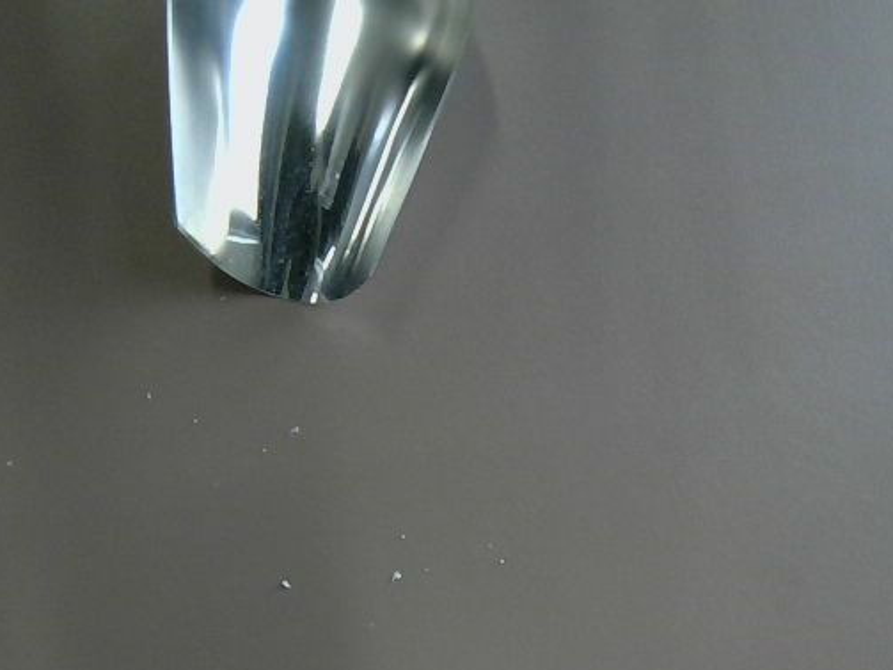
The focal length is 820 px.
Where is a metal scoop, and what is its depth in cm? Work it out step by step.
Pixel: (313, 141)
Endpoints: (171, 151), (425, 151)
Apparent size = 425 - 171 = 254 px
Real size ≈ 8.3 cm
Distance = focal length · real size / apparent size = 820 · 8.3 / 254 = 26.8 cm
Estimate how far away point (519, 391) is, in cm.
29.9
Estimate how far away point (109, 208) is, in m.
0.295
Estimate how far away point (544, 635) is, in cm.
29.9
